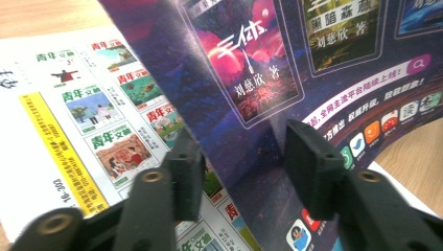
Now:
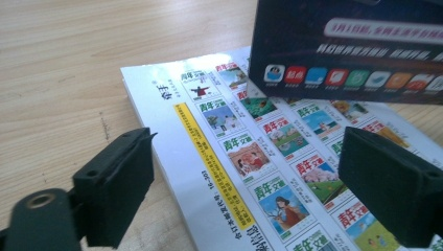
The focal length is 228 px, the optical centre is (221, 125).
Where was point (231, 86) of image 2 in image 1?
[110, 68]
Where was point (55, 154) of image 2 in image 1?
out of view
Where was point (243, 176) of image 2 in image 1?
[115, 178]
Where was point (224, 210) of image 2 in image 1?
hidden
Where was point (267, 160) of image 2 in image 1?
[149, 154]
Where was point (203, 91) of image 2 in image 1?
[69, 76]
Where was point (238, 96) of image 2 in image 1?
[119, 80]
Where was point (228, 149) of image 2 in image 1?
[97, 146]
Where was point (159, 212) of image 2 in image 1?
out of view
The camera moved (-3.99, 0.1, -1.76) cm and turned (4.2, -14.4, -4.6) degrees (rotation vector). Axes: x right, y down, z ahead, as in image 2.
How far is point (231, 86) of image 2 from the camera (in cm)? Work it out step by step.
In image 1: (110, 68)
Lens distortion: small
Without the rotation = (110, 68) rotated by (-4.2, 14.4, 4.6) degrees = (179, 84)
Disparity in x = 179 - 231 = -52 px
Pixels from centre = 179 - 221 = -42 px
Depth = (focal length * move right - pixels from centre * move ahead) / disparity = (228 * (-3.99) - (-42) * (-1.76)) / (-52) = (-909.72 - 73.92) / (-52) = -983.64 / (-52) = 18.9 cm
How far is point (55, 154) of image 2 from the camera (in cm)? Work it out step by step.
In image 1: out of view, so can't triangulate
Depth by eye ~ 15.9 cm
